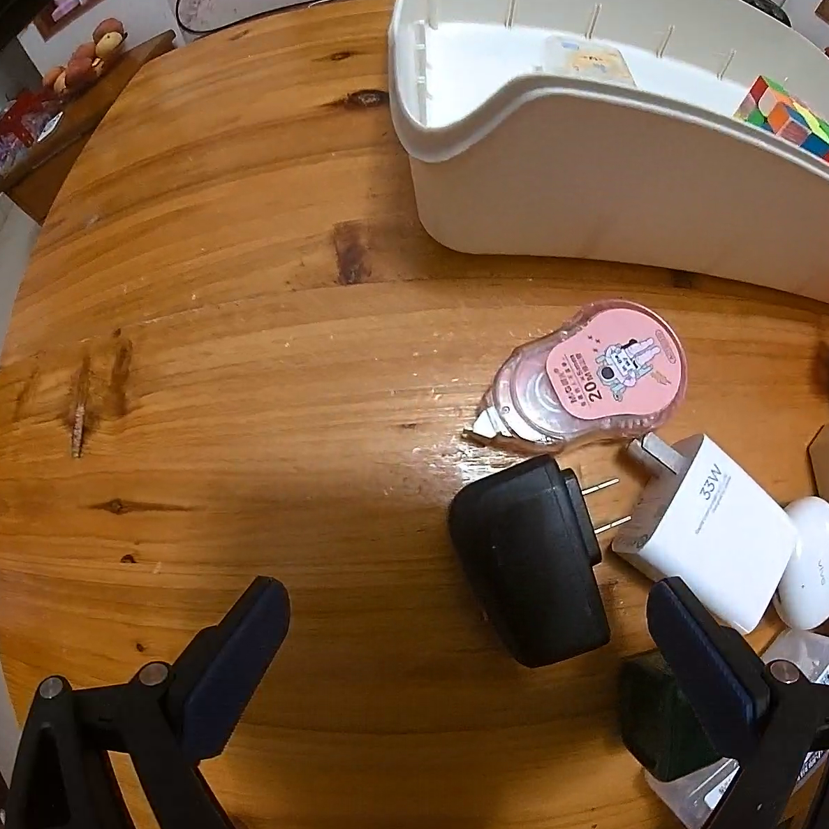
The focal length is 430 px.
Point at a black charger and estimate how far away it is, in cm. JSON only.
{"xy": [526, 557], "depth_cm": 10.7}
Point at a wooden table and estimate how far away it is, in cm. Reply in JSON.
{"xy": [219, 341], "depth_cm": 13.4}
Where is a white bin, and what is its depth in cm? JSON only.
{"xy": [638, 194], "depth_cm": 10.1}
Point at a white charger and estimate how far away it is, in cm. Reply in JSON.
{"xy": [708, 529], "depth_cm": 10.9}
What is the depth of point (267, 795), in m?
0.110
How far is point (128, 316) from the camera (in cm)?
13.3
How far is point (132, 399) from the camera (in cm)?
12.9
